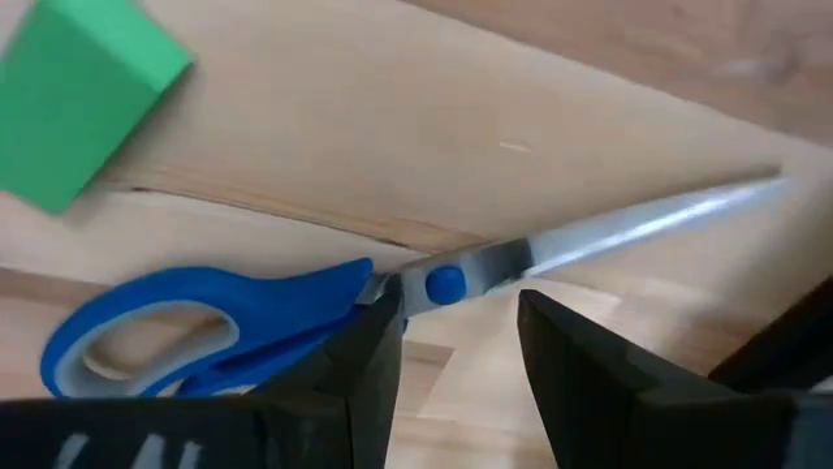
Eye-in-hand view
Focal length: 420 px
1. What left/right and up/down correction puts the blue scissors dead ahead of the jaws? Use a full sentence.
The horizontal and vertical correction to target the blue scissors is 4.8 centimetres to the left and 0.3 centimetres down.
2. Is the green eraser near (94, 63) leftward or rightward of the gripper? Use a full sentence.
To bring the tool in line with the green eraser, nudge it left.
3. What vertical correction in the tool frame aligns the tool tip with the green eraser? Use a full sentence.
From the hand camera's perspective, the green eraser is offset from the gripper centerline by 5.8 centimetres up.
